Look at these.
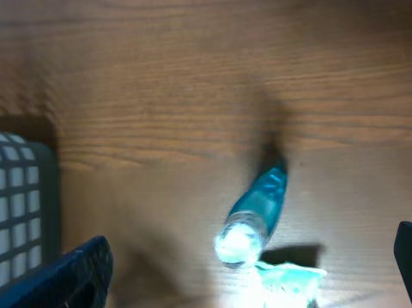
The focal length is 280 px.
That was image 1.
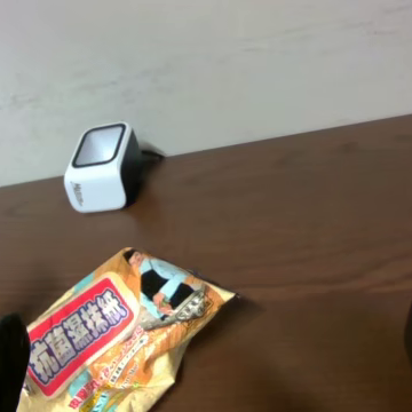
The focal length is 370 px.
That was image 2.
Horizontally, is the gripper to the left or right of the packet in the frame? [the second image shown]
Right
